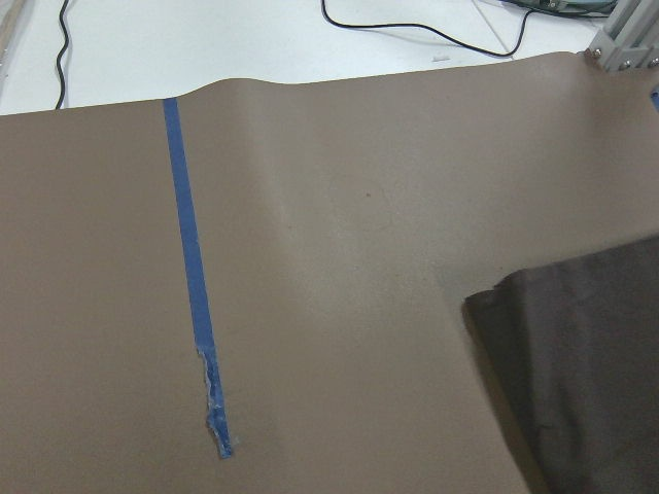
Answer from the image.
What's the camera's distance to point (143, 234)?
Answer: Approximately 0.297 metres.
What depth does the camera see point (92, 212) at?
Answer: Approximately 0.302 metres.
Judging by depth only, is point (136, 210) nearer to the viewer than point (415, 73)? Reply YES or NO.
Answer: YES.
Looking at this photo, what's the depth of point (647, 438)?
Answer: Approximately 0.259 metres.
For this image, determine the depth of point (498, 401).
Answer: Approximately 0.264 metres.
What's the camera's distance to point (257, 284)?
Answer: Approximately 0.287 metres.
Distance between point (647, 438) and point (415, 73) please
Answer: Approximately 0.305 metres.
